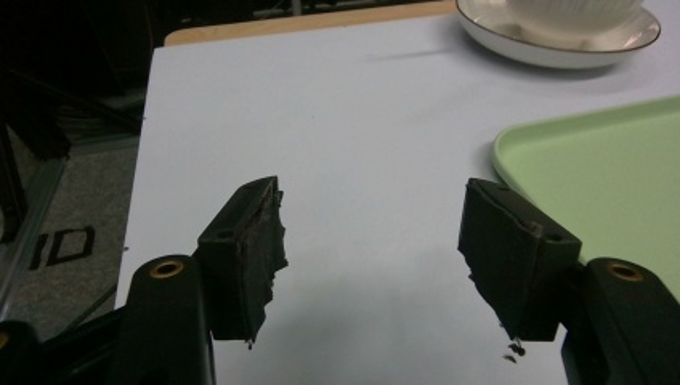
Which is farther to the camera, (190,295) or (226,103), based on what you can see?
(226,103)

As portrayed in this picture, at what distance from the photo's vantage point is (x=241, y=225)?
0.077m

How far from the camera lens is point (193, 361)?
0.050m

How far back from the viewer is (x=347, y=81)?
29.0 cm

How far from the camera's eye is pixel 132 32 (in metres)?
1.151

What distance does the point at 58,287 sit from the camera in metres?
0.867

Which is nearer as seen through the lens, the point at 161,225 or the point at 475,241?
the point at 475,241

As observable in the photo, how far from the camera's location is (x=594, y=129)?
0.780 ft

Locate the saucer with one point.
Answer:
(554, 40)

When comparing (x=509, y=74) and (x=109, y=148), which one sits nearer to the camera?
(x=509, y=74)

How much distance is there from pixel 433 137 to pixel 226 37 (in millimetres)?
290

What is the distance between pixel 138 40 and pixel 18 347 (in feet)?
4.566

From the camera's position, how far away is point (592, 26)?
28.8 cm

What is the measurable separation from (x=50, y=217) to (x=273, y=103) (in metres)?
1.116

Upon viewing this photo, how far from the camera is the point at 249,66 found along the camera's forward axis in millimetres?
309

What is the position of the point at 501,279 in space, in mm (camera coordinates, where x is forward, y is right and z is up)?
(84, 40, -21)

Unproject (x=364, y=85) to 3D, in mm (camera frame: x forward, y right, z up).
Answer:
(285, 22, 87)

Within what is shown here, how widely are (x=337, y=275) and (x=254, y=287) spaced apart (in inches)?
3.48
